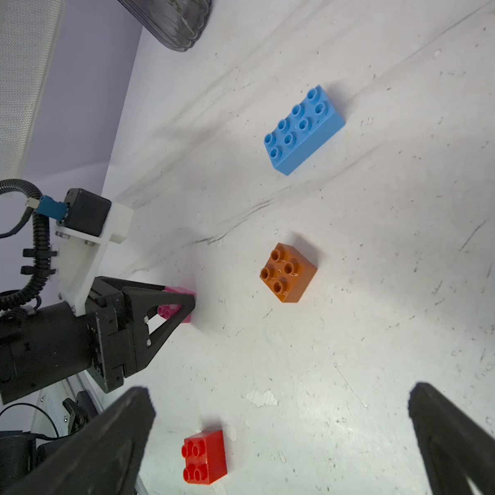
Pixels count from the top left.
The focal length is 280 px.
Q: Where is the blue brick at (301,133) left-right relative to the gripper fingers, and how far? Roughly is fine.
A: 0.02 meters to the right
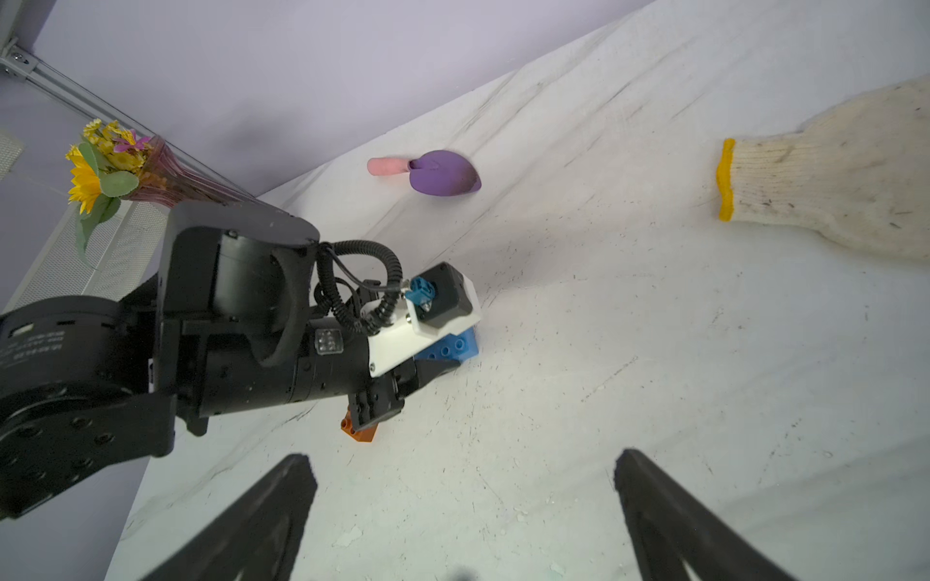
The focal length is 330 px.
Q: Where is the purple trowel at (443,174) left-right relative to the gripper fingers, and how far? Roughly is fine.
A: 0.02 meters to the left
